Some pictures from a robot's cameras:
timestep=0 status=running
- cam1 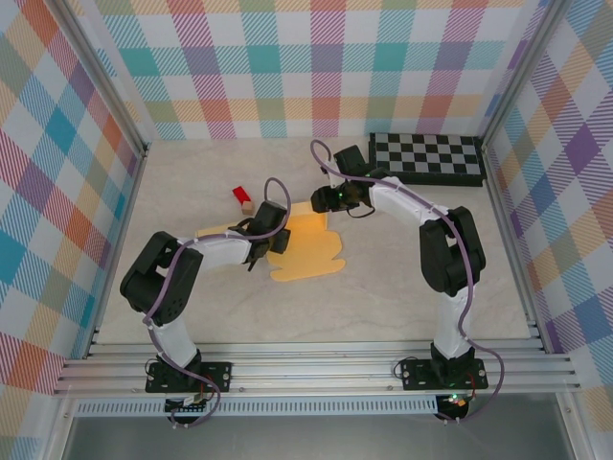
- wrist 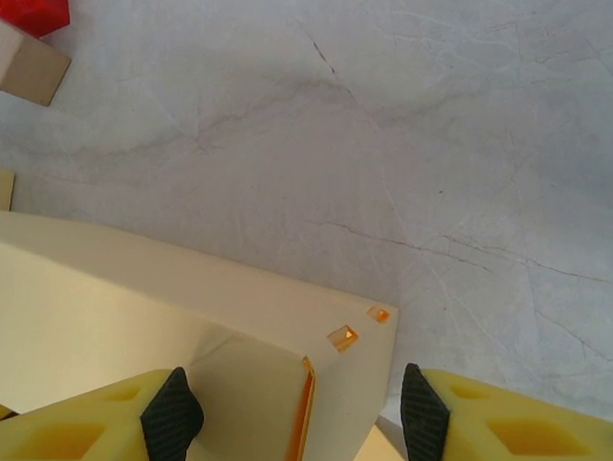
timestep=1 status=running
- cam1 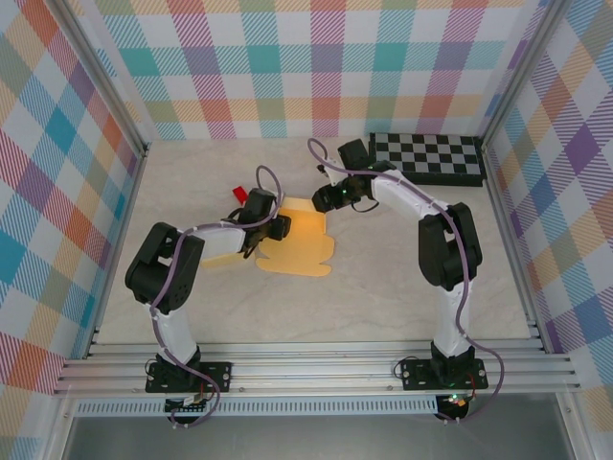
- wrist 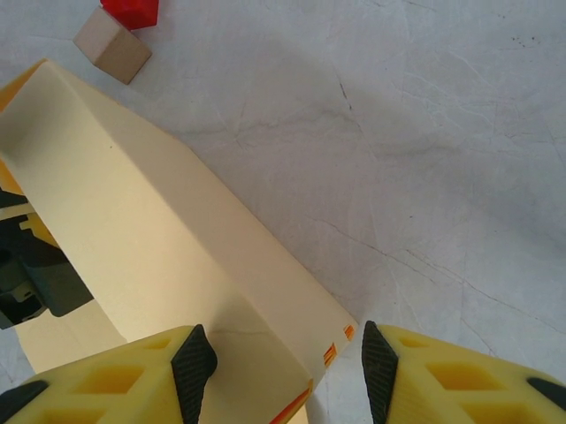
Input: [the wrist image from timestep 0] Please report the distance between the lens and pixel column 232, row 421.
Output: Estimated at 9.3 cm.
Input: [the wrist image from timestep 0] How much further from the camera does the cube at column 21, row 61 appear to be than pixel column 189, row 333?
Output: 12.2 cm.
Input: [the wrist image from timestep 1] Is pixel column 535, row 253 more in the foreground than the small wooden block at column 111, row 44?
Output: Yes
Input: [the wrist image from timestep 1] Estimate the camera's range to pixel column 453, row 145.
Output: Close to 17.2 cm.
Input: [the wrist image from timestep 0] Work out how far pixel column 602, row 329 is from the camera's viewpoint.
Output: It's 15.8 cm away.
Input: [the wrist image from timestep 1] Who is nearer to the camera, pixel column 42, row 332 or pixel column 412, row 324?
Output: Pixel column 412, row 324 sits closer.
